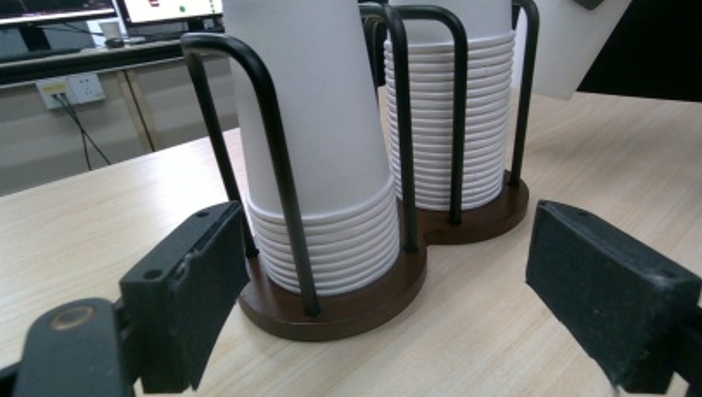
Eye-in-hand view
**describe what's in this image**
A black two-jaw gripper faces stacks of white cups in a holder with a dark wooden base and black rods, on a light wood-grain table.

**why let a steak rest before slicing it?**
Resting helps the meat hold on to its juices when you cut it.

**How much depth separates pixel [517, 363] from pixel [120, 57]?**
116.1 centimeters

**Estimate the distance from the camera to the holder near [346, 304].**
17.4 centimeters

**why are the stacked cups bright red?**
They're not red, they're white.

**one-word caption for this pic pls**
Cups

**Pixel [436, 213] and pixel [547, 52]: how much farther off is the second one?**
4.2 centimeters

